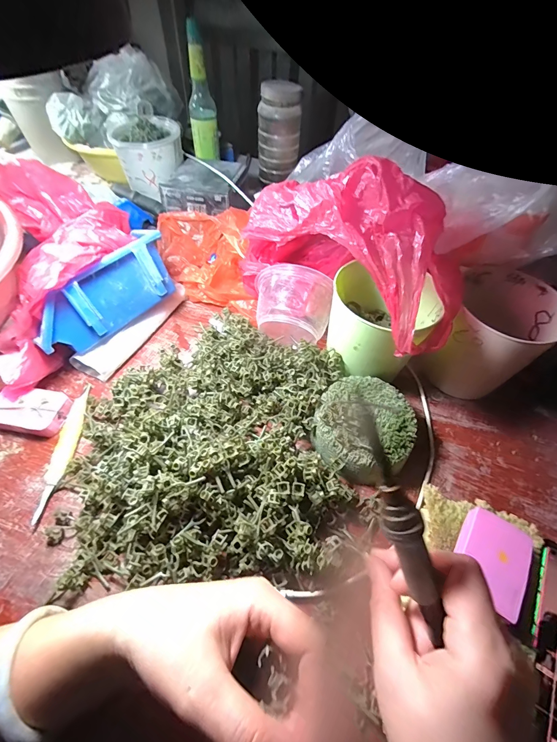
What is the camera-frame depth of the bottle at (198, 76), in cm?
58.7
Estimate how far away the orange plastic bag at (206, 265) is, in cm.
48.2
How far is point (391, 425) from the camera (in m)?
0.315
